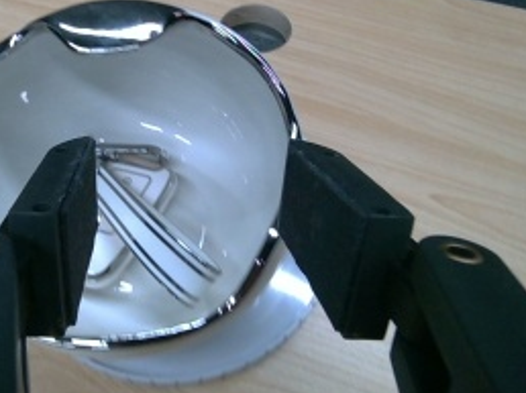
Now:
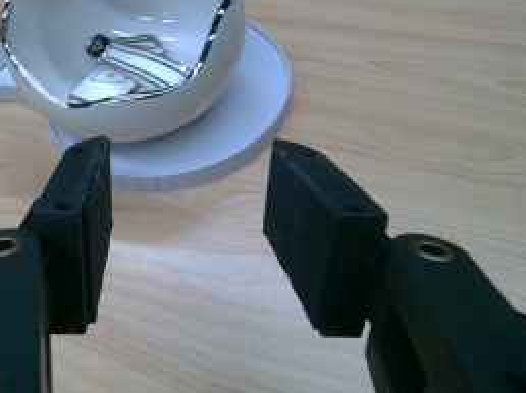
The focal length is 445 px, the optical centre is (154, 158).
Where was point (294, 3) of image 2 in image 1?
[335, 77]
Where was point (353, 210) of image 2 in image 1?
on the gripper
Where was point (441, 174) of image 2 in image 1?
out of view
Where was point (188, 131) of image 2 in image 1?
hidden
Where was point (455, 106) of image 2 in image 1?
out of view
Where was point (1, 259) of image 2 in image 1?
on the gripper
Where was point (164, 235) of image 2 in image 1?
out of view
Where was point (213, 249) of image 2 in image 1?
out of view
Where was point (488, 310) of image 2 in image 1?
on the gripper
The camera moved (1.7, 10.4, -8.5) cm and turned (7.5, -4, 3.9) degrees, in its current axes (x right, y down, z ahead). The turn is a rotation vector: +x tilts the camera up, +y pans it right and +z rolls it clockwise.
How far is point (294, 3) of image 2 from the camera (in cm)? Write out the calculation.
In image 1: (335, 77)
Lens distortion: small
Without the rotation = (335, 77) rotated by (-7.5, 4, -3.9) degrees = (365, 121)
Parallax in y = 121 - 3 = 118 px
Pixels from centre = 121 - 158 = -37 px
Depth = (focal length × move down - pixels from centre × move ahead) / parallax = (445 × 10.4 - (-37) × (-8.5)) / 118 = (4628 - 314.5) / 118 = 4313.5 / 118 = 36.6 cm
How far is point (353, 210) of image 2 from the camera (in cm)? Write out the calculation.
In image 1: it moves with the camera, so can't triangulate
Depth ≈ 7.5 cm
